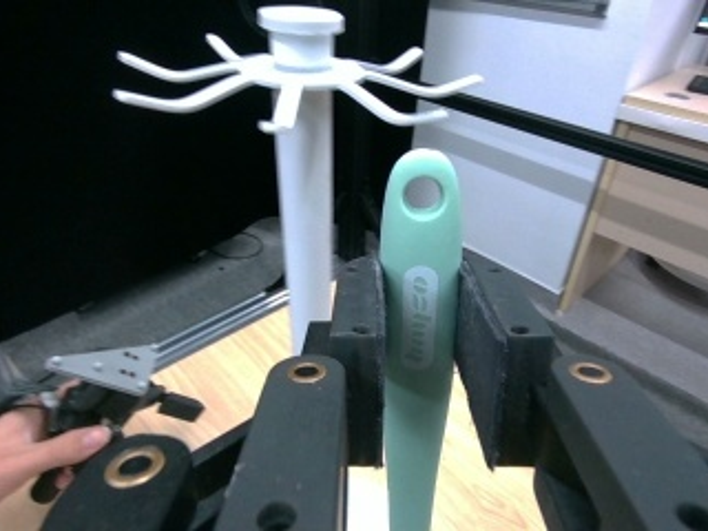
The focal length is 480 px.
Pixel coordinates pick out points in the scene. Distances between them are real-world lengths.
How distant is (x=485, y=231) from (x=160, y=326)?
113.9 centimetres

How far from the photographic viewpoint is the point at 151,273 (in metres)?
1.587

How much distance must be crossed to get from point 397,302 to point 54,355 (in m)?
1.618

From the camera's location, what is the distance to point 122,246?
1467 mm

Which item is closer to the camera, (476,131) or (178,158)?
(178,158)

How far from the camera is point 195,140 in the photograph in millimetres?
1456

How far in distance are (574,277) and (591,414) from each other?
163.0cm

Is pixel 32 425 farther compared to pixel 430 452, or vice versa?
pixel 32 425

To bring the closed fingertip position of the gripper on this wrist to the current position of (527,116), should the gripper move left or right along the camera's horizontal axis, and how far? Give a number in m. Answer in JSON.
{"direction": "right", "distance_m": 0.397}

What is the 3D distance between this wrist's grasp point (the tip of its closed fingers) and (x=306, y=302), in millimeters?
92

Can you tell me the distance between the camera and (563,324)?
5.134 ft

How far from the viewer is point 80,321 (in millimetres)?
1548

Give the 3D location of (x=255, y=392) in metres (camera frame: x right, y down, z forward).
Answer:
(-0.115, 0.149, 0.571)

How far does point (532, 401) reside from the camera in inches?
2.95

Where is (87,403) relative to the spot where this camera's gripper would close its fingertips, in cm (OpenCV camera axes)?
(-22.1, 10.1, 27.0)

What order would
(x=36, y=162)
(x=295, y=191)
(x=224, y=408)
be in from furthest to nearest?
(x=36, y=162) > (x=224, y=408) > (x=295, y=191)

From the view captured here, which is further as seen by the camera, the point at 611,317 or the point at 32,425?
the point at 611,317

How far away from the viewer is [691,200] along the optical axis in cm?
120.7

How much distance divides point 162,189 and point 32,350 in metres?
0.605

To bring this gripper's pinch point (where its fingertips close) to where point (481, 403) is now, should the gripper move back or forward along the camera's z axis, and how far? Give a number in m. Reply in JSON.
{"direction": "back", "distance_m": 0.026}

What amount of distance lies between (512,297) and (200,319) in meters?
1.599

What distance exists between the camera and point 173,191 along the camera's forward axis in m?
1.492

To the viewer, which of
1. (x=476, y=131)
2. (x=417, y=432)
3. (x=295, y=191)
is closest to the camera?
(x=417, y=432)

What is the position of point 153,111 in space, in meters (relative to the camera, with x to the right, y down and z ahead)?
(-0.541, -0.418, 1.327)

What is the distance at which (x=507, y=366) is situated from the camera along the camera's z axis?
0.074 metres

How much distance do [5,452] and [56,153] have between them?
104.7 centimetres

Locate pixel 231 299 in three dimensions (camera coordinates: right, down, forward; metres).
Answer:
(-0.418, 0.118, 1.675)
